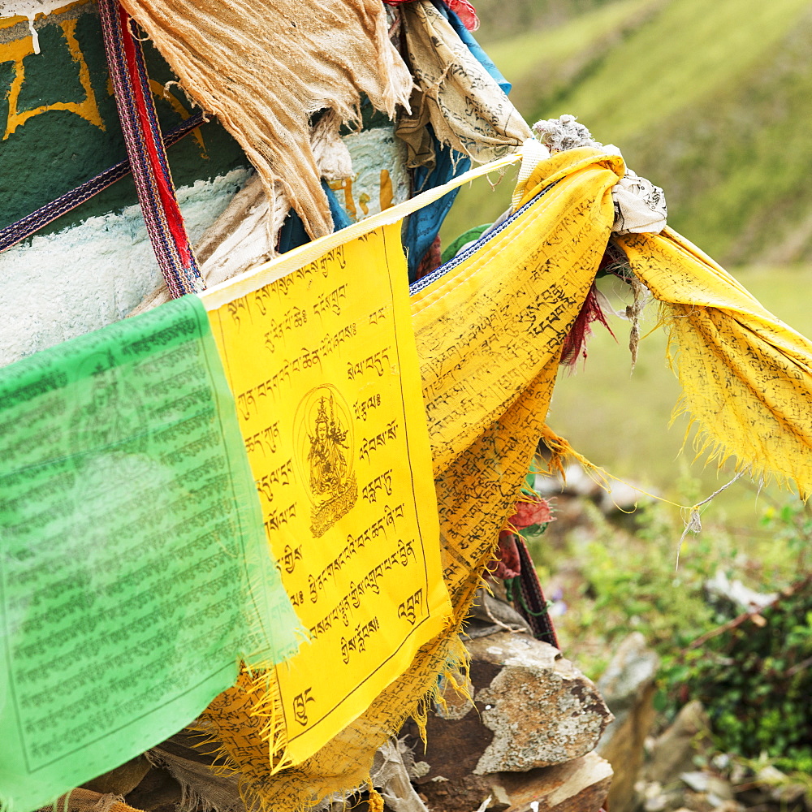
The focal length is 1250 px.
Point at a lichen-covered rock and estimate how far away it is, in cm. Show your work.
Location: (514, 713)
Edge pixels: (420, 747), (590, 682)
Span in pixels = √((590 - 420)² + (747 - 682)²) = 182 px
Real span ≈ 15.1 cm
Distance from the camera = focal length × real span / span in pixels = 1250 × 15.1 / 182 = 103.7 cm
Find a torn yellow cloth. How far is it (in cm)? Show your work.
Location: (335, 477)
Edge pixels: (323, 253), (352, 720)
Span in pixels = √((352 - 323)² + (720 - 253)²) = 468 px
Real span ≈ 28.8 cm
Distance from the camera = focal length × real span / span in pixels = 1250 × 28.8 / 468 = 76.9 cm
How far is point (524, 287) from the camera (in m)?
0.86
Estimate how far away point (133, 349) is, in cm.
66.5
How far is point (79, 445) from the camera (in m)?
0.65
